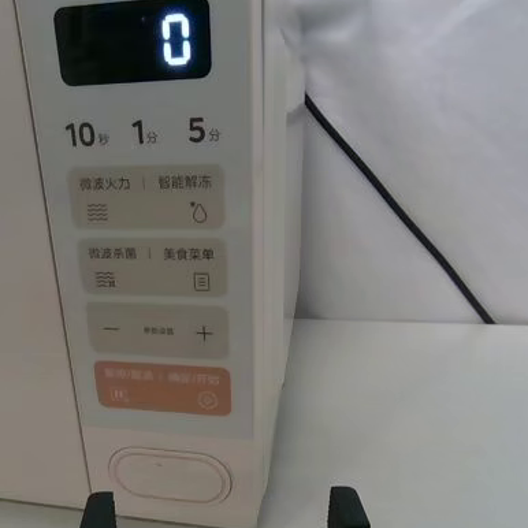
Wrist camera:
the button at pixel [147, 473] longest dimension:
57 millimeters.
